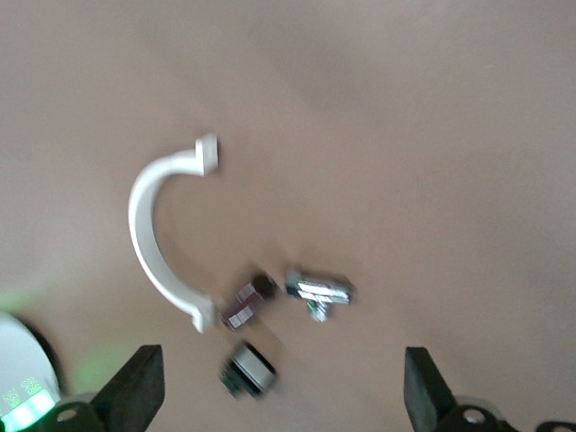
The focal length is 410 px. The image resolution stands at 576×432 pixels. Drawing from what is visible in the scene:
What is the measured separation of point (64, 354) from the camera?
598mm

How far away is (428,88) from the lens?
0.968ft

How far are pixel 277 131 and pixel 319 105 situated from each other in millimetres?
44

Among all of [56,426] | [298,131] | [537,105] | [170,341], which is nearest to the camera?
[56,426]

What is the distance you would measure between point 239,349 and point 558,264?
0.31 m

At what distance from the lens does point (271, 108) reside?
0.35m

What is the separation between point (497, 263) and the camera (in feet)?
1.02

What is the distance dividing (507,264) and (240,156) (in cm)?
24.2

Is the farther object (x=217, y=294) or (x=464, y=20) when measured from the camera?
(x=217, y=294)

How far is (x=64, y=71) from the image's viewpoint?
0.43 m

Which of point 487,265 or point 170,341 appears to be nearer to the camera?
point 487,265

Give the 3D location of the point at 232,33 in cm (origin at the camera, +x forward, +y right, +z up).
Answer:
(34.5, -4.6, 15.2)

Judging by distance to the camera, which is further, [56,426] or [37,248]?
[37,248]

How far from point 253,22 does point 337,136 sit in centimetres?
11.5

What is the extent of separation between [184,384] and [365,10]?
0.46m

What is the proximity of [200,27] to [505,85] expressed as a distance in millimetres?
249

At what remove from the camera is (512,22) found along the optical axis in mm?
261

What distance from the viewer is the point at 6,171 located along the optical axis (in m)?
0.52

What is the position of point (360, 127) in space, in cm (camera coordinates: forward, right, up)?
(32.4, 5.8, 7.0)

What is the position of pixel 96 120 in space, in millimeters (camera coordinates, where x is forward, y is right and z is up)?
(437, -199, 99)

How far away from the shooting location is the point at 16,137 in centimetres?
49.7

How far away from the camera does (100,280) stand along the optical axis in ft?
1.69

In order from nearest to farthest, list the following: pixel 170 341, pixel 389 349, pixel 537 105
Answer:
1. pixel 537 105
2. pixel 389 349
3. pixel 170 341
